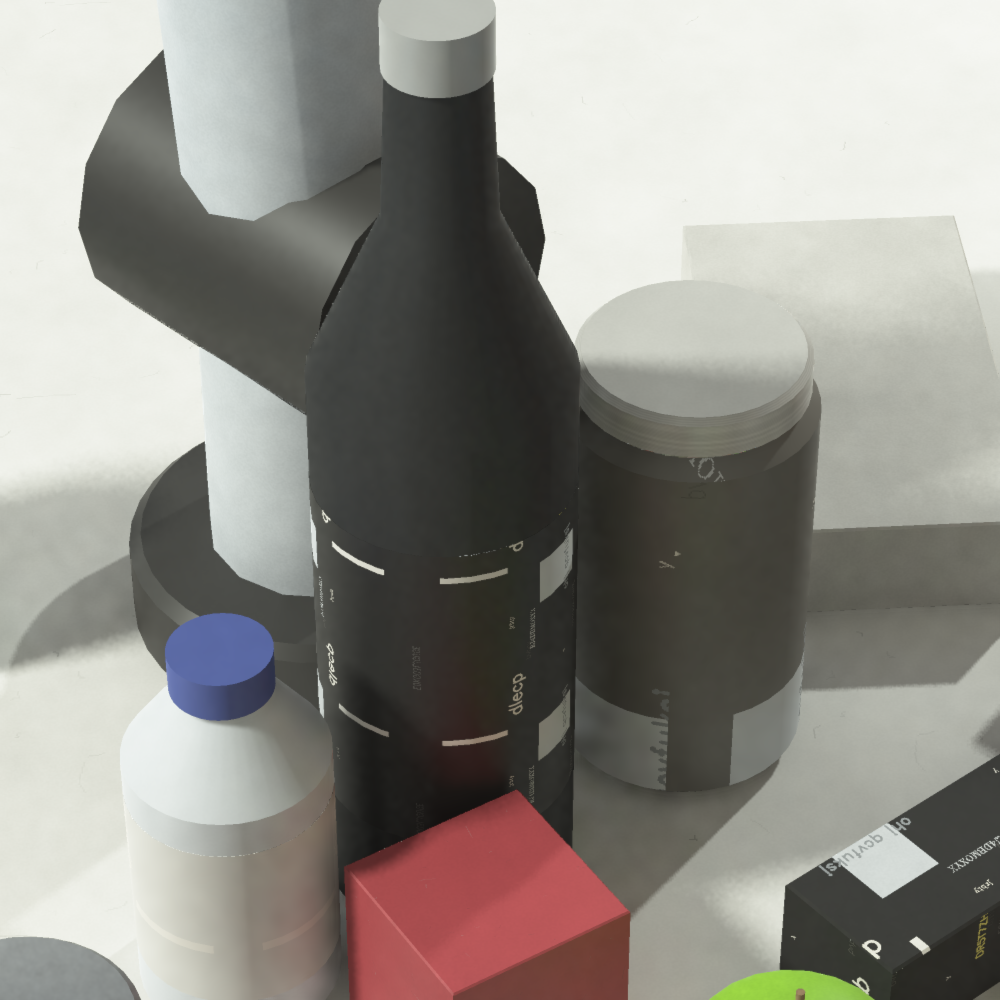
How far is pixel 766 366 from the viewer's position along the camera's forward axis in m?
1.042

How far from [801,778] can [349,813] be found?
15.5 cm

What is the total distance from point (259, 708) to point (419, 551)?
6.3cm

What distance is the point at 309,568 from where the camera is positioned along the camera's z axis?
3.714 feet

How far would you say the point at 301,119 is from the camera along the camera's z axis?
101.9 cm

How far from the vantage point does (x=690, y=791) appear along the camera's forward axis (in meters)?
1.112

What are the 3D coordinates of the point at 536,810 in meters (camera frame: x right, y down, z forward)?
(0.011, 0.090, 1.031)

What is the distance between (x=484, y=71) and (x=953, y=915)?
11.42 inches

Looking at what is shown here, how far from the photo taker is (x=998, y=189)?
1.375 metres

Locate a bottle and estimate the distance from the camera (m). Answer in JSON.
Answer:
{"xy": [443, 471], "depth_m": 0.958}

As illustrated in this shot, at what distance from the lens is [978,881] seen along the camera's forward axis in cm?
103.9

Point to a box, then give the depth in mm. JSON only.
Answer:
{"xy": [884, 401], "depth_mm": 1215}

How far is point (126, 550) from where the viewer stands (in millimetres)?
1211

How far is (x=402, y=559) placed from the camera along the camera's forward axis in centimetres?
98.0

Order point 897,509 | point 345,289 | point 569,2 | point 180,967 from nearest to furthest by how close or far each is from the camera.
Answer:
point 345,289 < point 180,967 < point 897,509 < point 569,2

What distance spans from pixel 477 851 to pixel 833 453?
24.1cm

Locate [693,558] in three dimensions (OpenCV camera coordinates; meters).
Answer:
(0.057, 0.017, 1.051)

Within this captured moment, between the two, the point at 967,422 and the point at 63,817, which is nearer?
the point at 63,817

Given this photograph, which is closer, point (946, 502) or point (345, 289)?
point (345, 289)
